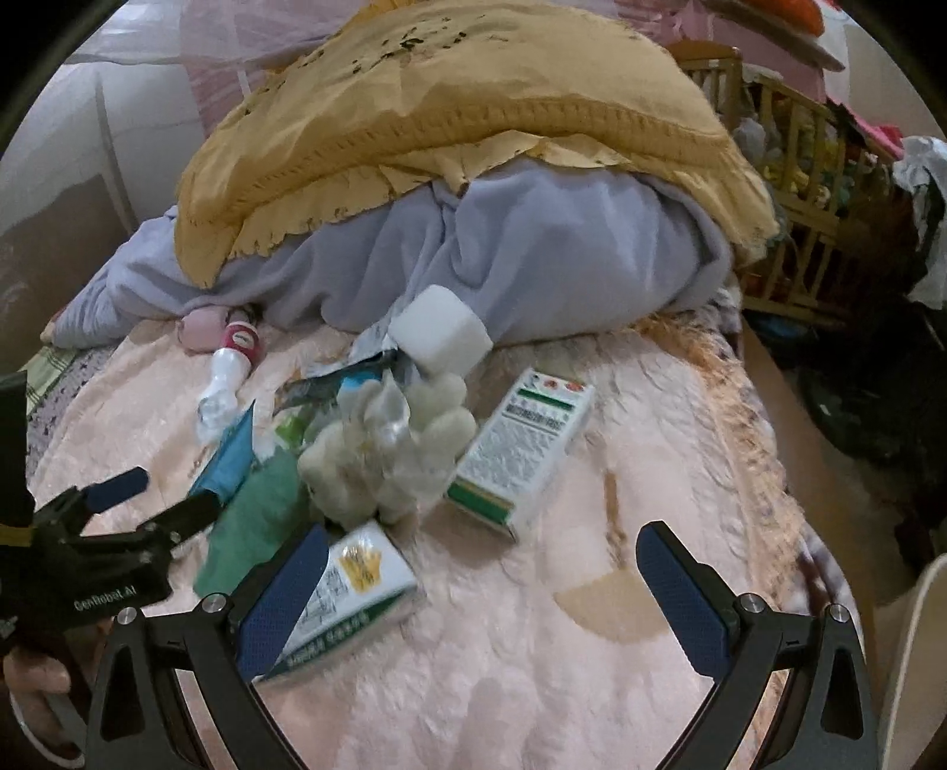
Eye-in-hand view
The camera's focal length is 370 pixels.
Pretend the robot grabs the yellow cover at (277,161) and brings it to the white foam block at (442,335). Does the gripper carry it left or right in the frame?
right

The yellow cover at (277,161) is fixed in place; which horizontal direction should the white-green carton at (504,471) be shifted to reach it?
left

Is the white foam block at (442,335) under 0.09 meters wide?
yes

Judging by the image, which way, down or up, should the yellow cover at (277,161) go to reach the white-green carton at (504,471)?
down

